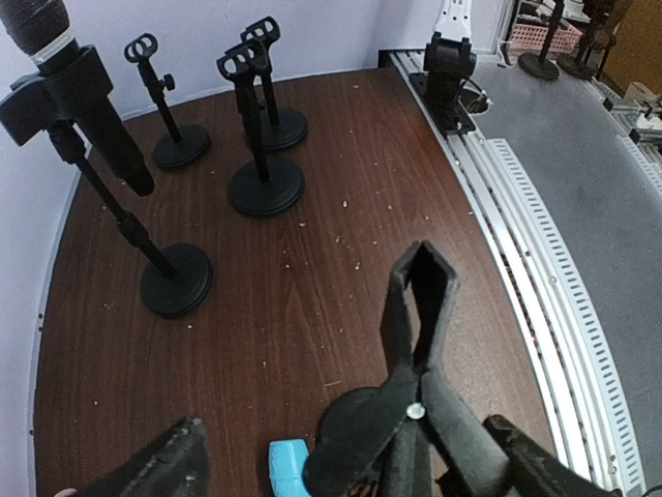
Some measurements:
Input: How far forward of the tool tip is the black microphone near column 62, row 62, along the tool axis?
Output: Approx. 5.5 in.
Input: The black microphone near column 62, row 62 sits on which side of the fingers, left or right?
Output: Left!
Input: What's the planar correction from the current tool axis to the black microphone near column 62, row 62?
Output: 7.7 in to the left, 5.7 in up.
